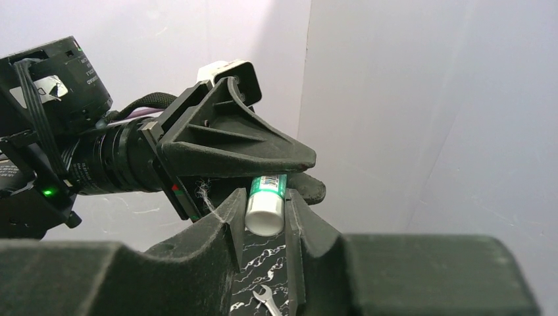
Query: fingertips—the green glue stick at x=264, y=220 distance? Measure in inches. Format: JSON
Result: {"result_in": 0.7}
